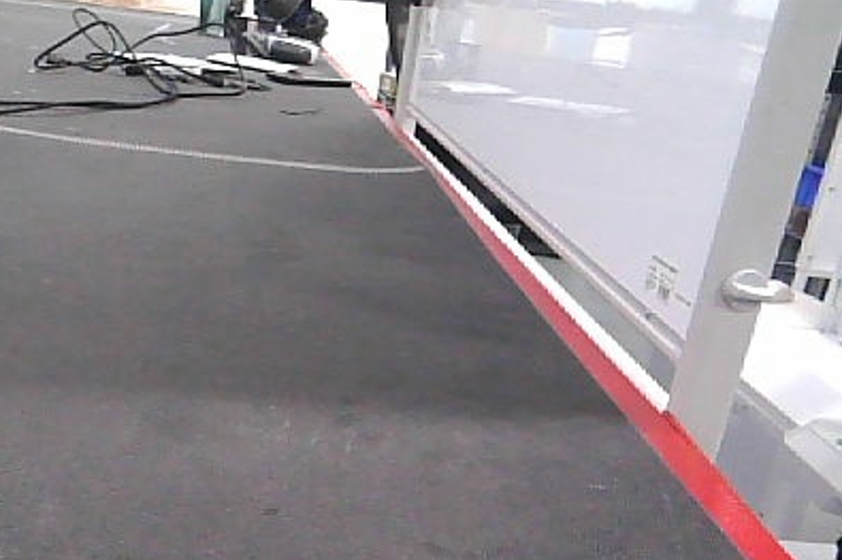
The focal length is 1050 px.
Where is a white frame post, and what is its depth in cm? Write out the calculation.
Pixel: (762, 173)
Edges: (731, 170), (795, 188)
Apparent size = sqrt((795 - 731)^2 + (188 - 170)^2) = 66 px
Actual size: about 3.8 cm
Distance from the camera = focal length * actual size / apparent size = 1050 * 3.8 / 66 = 60.5 cm
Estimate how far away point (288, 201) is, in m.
1.115
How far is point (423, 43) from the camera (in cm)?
175.9
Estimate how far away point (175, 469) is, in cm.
53.6
